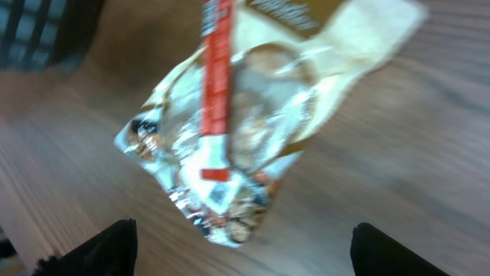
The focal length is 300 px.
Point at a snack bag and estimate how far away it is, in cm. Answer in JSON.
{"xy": [307, 25], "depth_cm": 20.3}
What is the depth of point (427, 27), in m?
0.188
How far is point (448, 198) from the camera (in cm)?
17.7
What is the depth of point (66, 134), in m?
0.387
